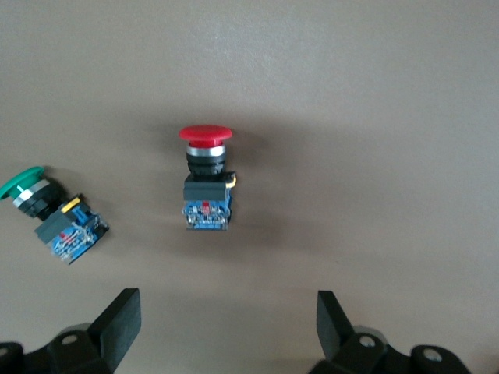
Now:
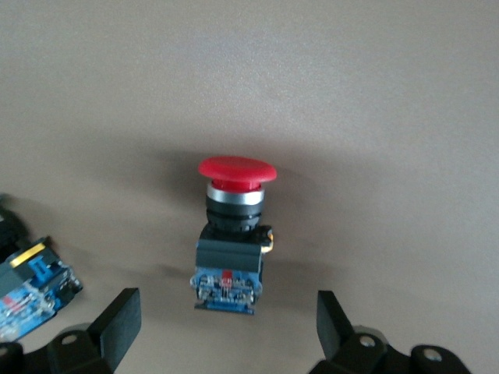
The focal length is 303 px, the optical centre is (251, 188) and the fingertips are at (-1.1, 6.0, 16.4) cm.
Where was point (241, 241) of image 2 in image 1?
[212, 181]
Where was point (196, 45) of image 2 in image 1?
[168, 47]
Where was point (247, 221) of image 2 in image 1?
[215, 167]
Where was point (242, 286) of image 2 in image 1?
[216, 211]
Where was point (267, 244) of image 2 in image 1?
[230, 181]
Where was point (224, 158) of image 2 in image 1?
[196, 126]
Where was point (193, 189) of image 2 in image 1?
[178, 149]
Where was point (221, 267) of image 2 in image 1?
[201, 199]
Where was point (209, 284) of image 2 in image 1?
[194, 211]
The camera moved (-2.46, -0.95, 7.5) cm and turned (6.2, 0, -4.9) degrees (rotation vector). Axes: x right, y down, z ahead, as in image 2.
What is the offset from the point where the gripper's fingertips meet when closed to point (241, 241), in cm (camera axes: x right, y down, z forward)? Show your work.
In image 1: (212, 181)
Lens distortion: small
Corrected for the turn = (212, 181) rotated by (-6.2, 0, 4.9) degrees = (211, 210)
Parallax in y = 210 - 241 = -31 px
Pixels from centre = 210 - 188 = 22 px
Depth = (focal length * move down - pixels from centre * move ahead) / parallax = (303 * (-0.95) - 22 * 7.5) / (-31) = (-287.85 - 165) / (-31) = -452.85 / (-31) = 14.6 cm
Right of the camera = (x - centre x) * depth / focal length = (241 - 251) * 14.6 / 303 = -0.5 cm
Down from the camera = (y - centre y) * depth / focal length = (241 - 188) * 14.6 / 303 = 2.6 cm
From the fingertips = (right, down, depth) - fingertips = (-0.5, 2.6, 14.6) - (-1.1, 6.0, 16.4) = (0.6, -3.4, -1.8) cm
Between the fingers? no
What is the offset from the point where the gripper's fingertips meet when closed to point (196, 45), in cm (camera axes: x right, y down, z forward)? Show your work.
In image 1: (168, 47)
Lens distortion: small
Corrected for the turn = (168, 47) rotated by (-6.2, 0, 4.9) degrees = (182, 79)
Parallax in y = 79 - 45 = 34 px
Pixels from centre = 79 - 188 = -109 px
Depth = (focal length * move down - pixels from centre * move ahead) / parallax = (303 * (-0.95) - (-109) * 7.5) / 34 = (-287.85 - (-817.5)) / 34 = 529.65 / 34 = 15.6 cm
Right of the camera = (x - centre x) * depth / focal length = (196 - 251) * 15.6 / 303 = -2.8 cm
Down from the camera = (y - centre y) * depth / focal length = (45 - 188) * 15.6 / 303 = -7.4 cm
From the fingertips = (right, down, depth) - fingertips = (-2.8, -7.4, 15.6) - (-1.1, 6.0, 16.4) = (-1.7, -13.4, -0.8) cm
Between the fingers? no
